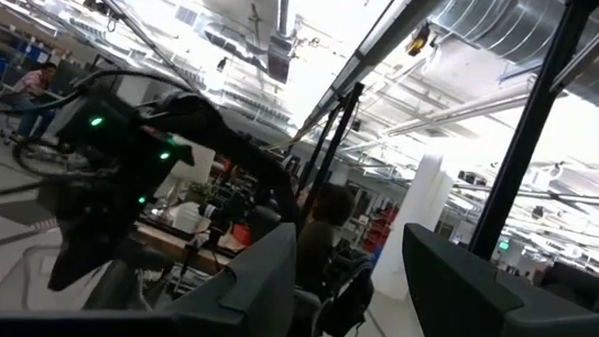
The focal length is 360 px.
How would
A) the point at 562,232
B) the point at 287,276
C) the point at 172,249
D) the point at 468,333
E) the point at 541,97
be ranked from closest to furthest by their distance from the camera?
1. the point at 468,333
2. the point at 287,276
3. the point at 541,97
4. the point at 172,249
5. the point at 562,232

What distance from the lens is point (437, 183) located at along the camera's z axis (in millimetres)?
4575

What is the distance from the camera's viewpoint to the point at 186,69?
17.484 feet

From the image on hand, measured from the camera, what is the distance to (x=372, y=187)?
5.33 meters

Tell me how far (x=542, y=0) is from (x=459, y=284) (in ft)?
7.49

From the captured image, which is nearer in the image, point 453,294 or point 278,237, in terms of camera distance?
point 453,294

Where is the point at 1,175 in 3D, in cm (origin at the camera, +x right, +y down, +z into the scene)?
(-311.6, 7.9, 391.6)

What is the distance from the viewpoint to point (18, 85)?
501.5cm

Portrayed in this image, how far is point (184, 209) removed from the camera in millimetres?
1810

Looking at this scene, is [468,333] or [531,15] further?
[531,15]

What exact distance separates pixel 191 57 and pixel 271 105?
52.34 inches

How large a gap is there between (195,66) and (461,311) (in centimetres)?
568.5

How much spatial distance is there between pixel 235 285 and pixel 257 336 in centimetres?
1.0

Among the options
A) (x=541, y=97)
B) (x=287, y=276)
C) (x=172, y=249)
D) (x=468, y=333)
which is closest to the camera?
(x=468, y=333)

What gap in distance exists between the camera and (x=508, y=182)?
0.62m

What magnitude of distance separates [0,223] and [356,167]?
4.11m

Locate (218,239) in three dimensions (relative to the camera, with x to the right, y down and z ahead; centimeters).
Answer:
(-38.5, 34.2, 172.9)

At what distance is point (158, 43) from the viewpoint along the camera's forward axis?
206.55 inches

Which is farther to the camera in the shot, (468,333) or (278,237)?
(278,237)

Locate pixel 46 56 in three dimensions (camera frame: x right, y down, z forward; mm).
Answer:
(-3427, -1517, 5084)

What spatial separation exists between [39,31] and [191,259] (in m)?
5.16

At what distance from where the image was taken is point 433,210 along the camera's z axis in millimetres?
4557

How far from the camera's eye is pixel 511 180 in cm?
61.5
